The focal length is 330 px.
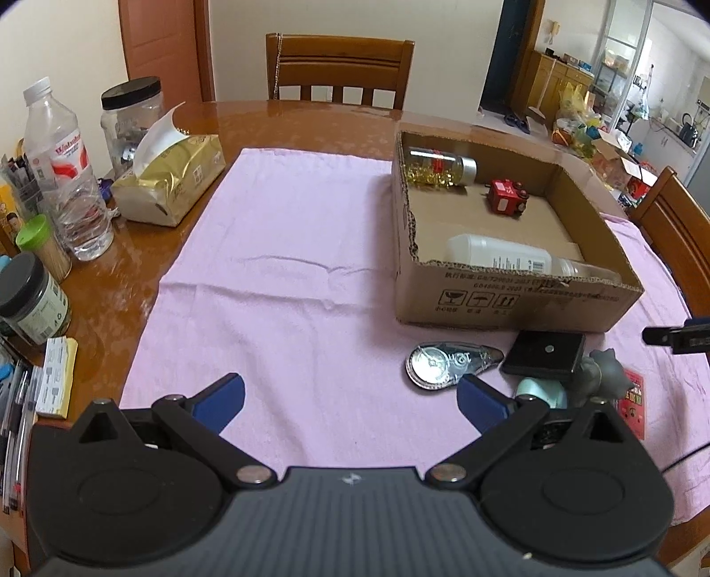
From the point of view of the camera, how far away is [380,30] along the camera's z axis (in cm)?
145.3

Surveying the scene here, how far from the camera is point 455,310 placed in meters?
0.26

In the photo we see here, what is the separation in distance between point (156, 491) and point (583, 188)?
70.6 centimetres

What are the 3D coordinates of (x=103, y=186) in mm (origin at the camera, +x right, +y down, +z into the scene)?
(-360, -161, 362)

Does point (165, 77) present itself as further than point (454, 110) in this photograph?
No

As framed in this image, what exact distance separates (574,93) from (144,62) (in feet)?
12.57

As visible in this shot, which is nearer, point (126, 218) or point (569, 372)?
point (569, 372)

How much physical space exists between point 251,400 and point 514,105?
4139 mm

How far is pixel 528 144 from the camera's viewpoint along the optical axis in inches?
23.19

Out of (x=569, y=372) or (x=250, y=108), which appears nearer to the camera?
(x=569, y=372)

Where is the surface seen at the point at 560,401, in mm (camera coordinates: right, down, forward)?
(169, 85, 221)

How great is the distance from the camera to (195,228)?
0.33 metres

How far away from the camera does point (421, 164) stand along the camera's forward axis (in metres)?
0.37

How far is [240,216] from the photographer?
13.72 inches

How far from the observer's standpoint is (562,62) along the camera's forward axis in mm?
2299

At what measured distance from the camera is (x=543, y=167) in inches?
15.19

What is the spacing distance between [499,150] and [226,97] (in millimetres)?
2130

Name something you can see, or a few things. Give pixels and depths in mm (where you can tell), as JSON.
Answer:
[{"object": "white bottle", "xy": [502, 255], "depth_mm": 237}, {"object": "tissue pack", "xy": [173, 178], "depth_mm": 310}, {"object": "toothpick holder", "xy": [42, 249]}, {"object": "red toy", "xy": [506, 198], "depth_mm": 357}, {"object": "water bottle", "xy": [62, 169]}, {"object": "dark jar", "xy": [31, 302]}]
